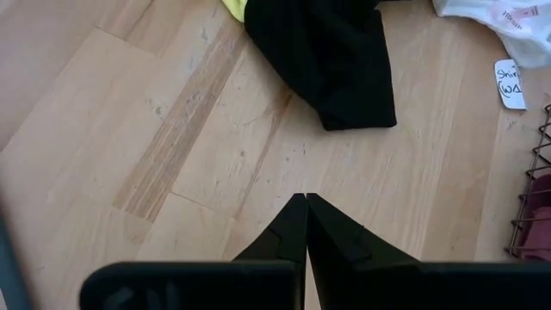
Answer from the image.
Find how much deeper the spot at pixel (472, 178) is than the spot at pixel (151, 147) in this image. Use cm. -> 5.7
When you look at this photo, can you tell me which of the two, the spot at pixel (12, 74) or the spot at pixel (465, 172), is positioned farther away from the camera that took it? -> spot at pixel (465, 172)
Camera-to-spot at pixel (106, 100) range (cm)? -> 17.8
Work out how far the spot at pixel (198, 41) is from the camera's viewpoint. Use cm. -> 20.2
